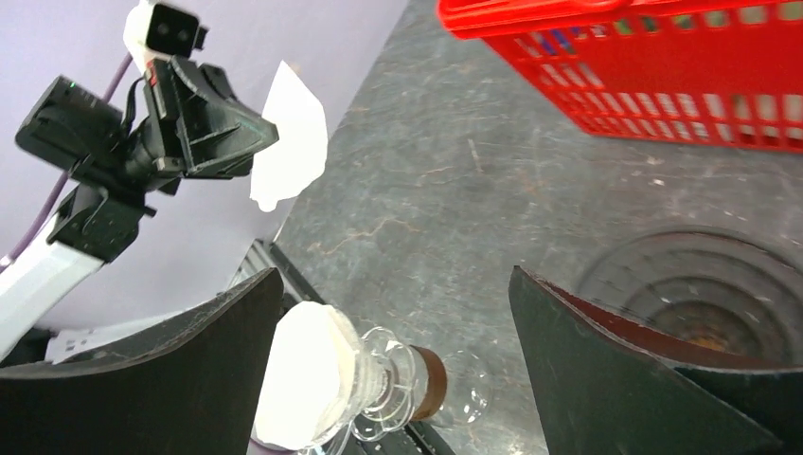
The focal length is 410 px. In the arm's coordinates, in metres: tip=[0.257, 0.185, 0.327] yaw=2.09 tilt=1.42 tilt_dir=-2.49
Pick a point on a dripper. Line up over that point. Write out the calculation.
Dripper: at (374, 379)
Spot straight below the gripper: (620, 372)
Offset right in the image ≈ -0.134 m
Offset up in the image ≈ -0.011 m
Image right, in the arm's axes = (cos(yaw), sin(yaw)) = (cos(2.09), sin(2.09)) = (-0.496, 0.868)
Image up, in the arm's axes = (-sin(yaw), cos(yaw)) = (-0.868, -0.496)
Move = offset right · image right + offset up · image up = -0.134 · (-0.496, 0.868) + (-0.011) · (-0.868, -0.496) = (0.076, -0.111) m
Target = tip + move = (0.257, 0.185) + (0.076, -0.111) = (0.333, 0.074) m
Distance to move = √(0.076² + (-0.111)²) = 0.135 m
Already lined up (within 0.02 m)? 0.135 ≥ 0.02, so no
